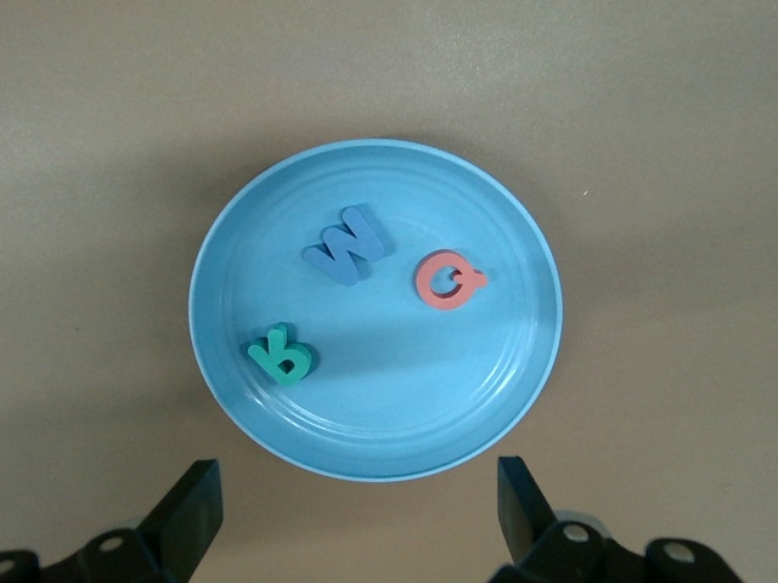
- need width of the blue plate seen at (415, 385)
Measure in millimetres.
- 194 mm
